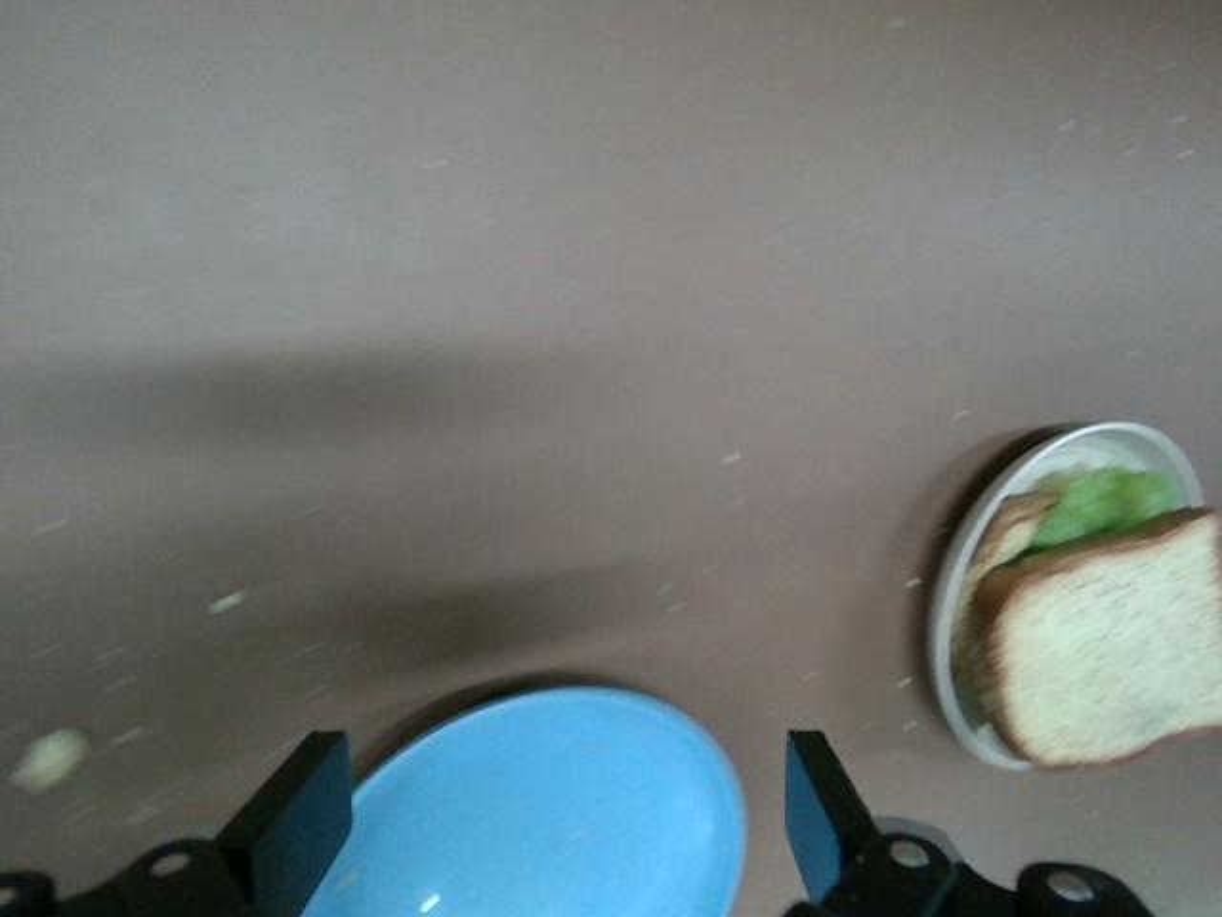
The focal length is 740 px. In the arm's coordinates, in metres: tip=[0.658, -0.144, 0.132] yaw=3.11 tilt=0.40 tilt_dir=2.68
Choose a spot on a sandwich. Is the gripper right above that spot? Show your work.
Sandwich: at (1108, 640)
Spot straight below the gripper: (461, 543)
Offset right in the image ≈ 0.300 m
Offset up in the image ≈ -0.078 m
Image right, in the arm's axes = (cos(yaw), sin(yaw)) = (cos(3.11), sin(3.11)) = (-1.000, 0.032)
Image up, in the arm's axes = (-sin(yaw), cos(yaw)) = (-0.032, -1.000)
Move = offset right × image right + offset up × image up = 0.300 × (-1.000, 0.032) + (-0.078) × (-0.032, -1.000) = (-0.298, 0.088) m
Target = tip + move = (0.658, -0.144) + (-0.298, 0.088) = (0.360, -0.056) m
Distance to move = √((-0.298)² + 0.088²) = 0.311 m
Lined up (within 0.02 m)? 0.311 ≥ 0.02, so no
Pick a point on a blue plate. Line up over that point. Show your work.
Blue plate: at (554, 812)
Spot straight below the gripper: (461, 543)
Offset right in the image ≈ 0.029 m
Offset up in the image ≈ -0.129 m
Image right, in the arm's axes = (cos(yaw), sin(yaw)) = (cos(3.11), sin(3.11)) = (-1.000, 0.032)
Image up, in the arm's axes = (-sin(yaw), cos(yaw)) = (-0.032, -1.000)
Move = offset right × image right + offset up × image up = 0.029 × (-1.000, 0.032) + (-0.129) × (-0.032, -1.000) = (-0.025, 0.130) m
Target = tip + move = (0.658, -0.144) + (-0.025, 0.130) = (0.633, -0.014) m
Distance to move = √((-0.025)² + 0.130²) = 0.132 m
Lined up before the move (within 0.02 m)? 0.132 ≥ 0.02, so no
